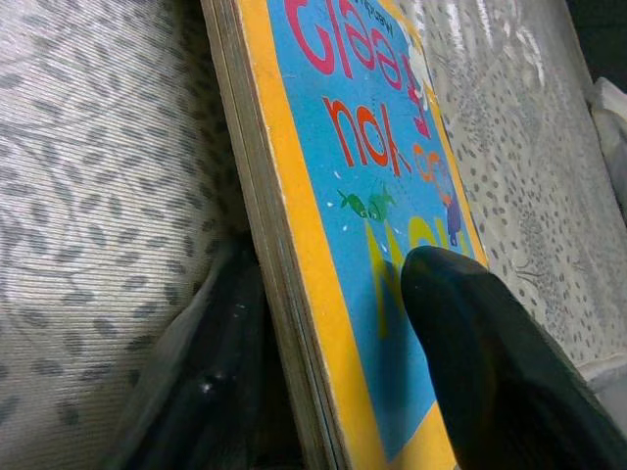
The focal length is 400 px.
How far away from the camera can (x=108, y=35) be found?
0.096 meters

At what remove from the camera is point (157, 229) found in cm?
8.9

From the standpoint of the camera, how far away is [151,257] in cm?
8.6

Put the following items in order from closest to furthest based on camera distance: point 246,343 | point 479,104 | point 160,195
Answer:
point 246,343 → point 160,195 → point 479,104

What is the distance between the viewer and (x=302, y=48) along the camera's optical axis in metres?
0.113

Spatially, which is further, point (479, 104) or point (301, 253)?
point (479, 104)

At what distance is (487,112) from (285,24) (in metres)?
0.220

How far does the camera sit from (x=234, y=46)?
0.095 metres

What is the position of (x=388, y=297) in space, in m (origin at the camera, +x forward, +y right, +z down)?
(0.104, 0.019, 0.017)

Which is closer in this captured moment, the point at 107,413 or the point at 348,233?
the point at 107,413

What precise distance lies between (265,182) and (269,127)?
0.013 m

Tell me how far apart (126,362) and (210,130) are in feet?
0.200

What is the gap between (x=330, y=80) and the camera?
0.396 feet

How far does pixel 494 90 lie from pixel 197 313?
12.43 inches

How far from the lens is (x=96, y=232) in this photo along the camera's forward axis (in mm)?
81

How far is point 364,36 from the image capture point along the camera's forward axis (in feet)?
0.507

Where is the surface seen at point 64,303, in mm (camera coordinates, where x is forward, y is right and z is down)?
(73, -46, 13)

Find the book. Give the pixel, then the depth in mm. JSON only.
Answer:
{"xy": [343, 197], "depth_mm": 103}
